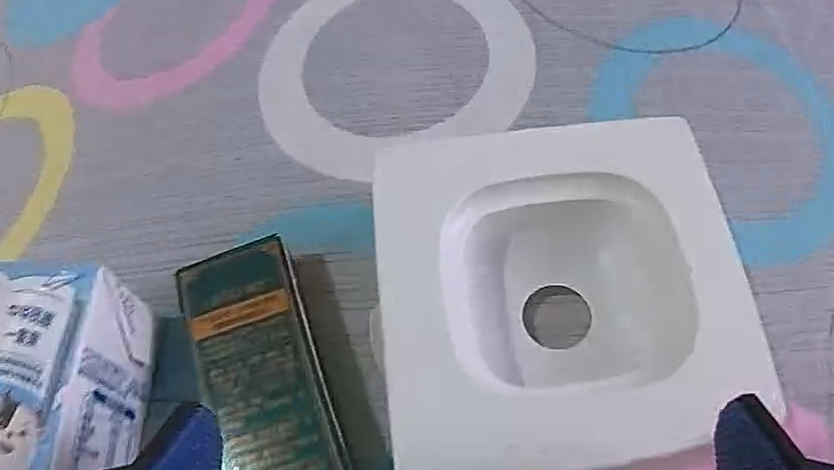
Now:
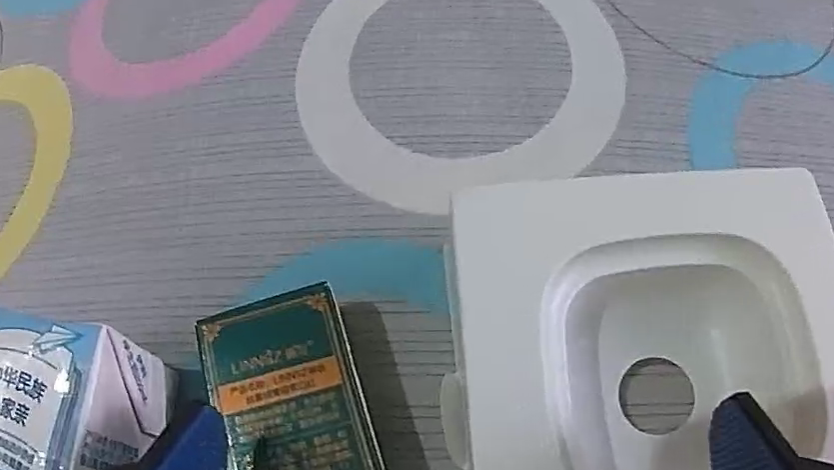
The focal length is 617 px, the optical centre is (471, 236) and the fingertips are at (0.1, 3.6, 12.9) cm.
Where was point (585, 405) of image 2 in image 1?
[487, 324]
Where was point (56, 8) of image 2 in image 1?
[58, 37]
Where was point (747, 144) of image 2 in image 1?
[646, 110]
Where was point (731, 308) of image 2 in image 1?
[618, 239]
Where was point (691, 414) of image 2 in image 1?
[588, 334]
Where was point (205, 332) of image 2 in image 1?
[182, 278]
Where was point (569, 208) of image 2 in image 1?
[466, 158]
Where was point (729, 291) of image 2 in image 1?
[613, 223]
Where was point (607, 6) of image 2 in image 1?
[523, 4]
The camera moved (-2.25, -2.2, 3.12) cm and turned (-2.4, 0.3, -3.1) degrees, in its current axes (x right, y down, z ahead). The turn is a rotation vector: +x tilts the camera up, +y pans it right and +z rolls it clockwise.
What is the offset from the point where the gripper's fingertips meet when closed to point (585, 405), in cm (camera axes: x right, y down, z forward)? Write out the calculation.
Same point in image 1: (487, 324)
Lens distortion: small
With the camera's turn undone = (487, 324) rotated by (2.4, -0.3, 3.1) degrees = (480, 298)
Disparity in y = 298 - 405 = -107 px
Pixels from centre = 298 - 236 = 62 px
Depth = (focal length * move down - pixels from centre * move ahead) / disparity = (617 * (-2.2) - 62 * 3.12) / (-107) = (-1357.4 - 193.44) / (-107) = -1550.84 / (-107) = 14.5 cm
Right of the camera ≈ 2.8 cm
Down from the camera ≈ 4.1 cm
From the fingertips = (right, down, depth) - fingertips = (2.8, 4.1, 14.5) - (0.1, 3.6, 12.9) = (2.7, 0.5, 1.6) cm
If I closed now, would that point be between the fingertips? maybe
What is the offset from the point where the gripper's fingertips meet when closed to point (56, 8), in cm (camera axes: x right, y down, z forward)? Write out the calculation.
Same point in image 1: (58, 37)
Lens distortion: too large to triangulate
Depth by eye ≈ 20.3 cm
Right of the camera ≈ -17.5 cm
Down from the camera ≈ -9.6 cm
From the fingertips = (right, down, depth) - fingertips = (-17.5, -9.6, 20.3) - (0.1, 3.6, 12.9) = (-17.6, -13.2, 7.4) cm
If I closed now, would that point be between the fingertips? no
